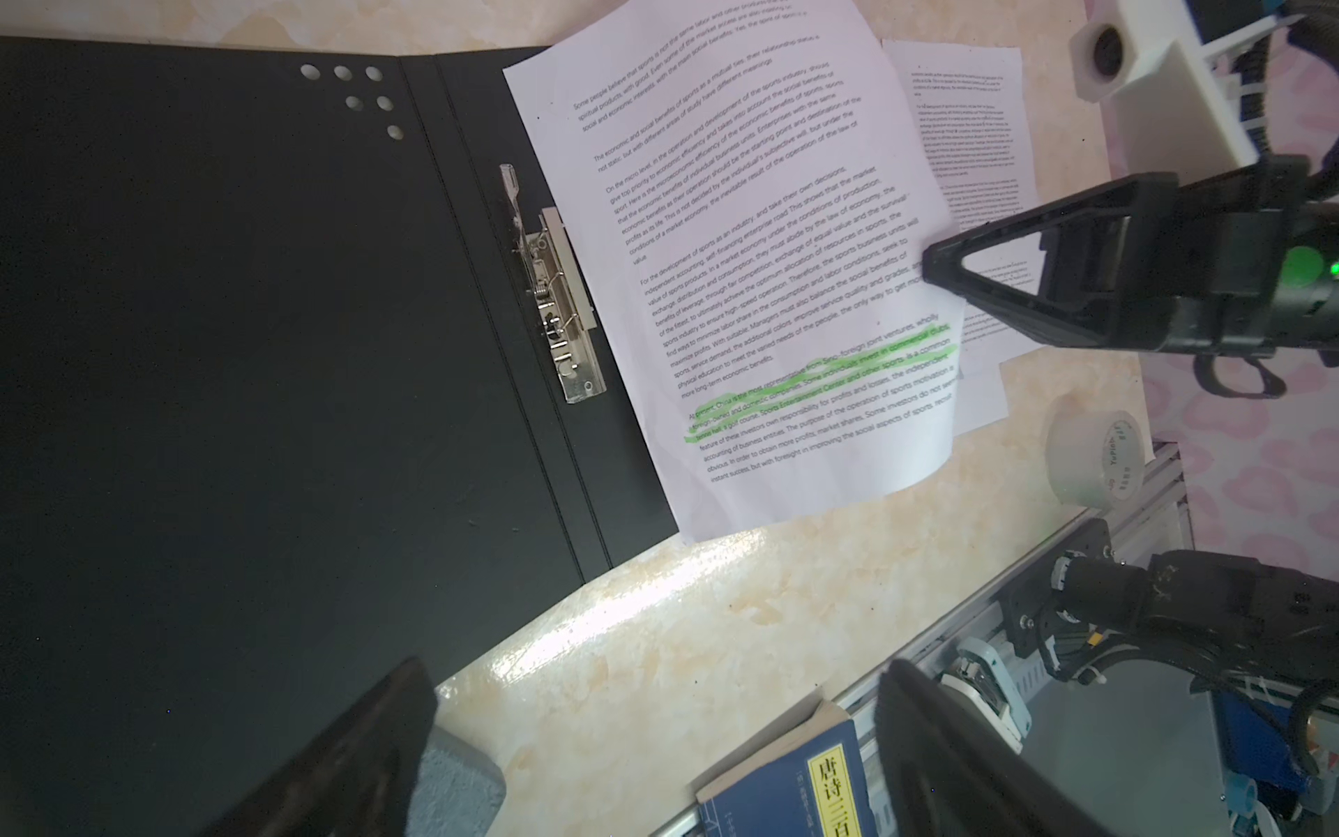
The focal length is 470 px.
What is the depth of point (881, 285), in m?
0.240
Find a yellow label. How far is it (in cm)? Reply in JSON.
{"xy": [830, 777], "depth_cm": 34.9}
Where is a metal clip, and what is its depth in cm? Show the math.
Pixel: (546, 254)
Opposite edges: (530, 286), (578, 269)
Span in pixels = √((578 − 530)² + (286 − 269)²) = 51 px
Actual span ≈ 3.2 cm
Depth = focal length × actual span ÷ span in pixels = 470 × 3.2 ÷ 51 = 29.5 cm
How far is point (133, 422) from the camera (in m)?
0.214
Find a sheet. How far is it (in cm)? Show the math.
Pixel: (722, 126)
Opposite edges: (598, 308), (934, 179)
Span in pixels = √((934 − 598)² + (308 − 179)²) = 360 px
Actual span ≈ 19.5 cm
Depth = focal length × actual span ÷ span in pixels = 470 × 19.5 ÷ 360 = 25.5 cm
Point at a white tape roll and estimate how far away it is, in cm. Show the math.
Pixel: (1095, 443)
Opposite edges: (1046, 460), (1142, 460)
Span in pixels = 1142 − 1046 = 96 px
Actual span ≈ 10.4 cm
Depth = focal length × actual span ÷ span in pixels = 470 × 10.4 ÷ 96 = 50.9 cm
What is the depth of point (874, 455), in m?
0.252
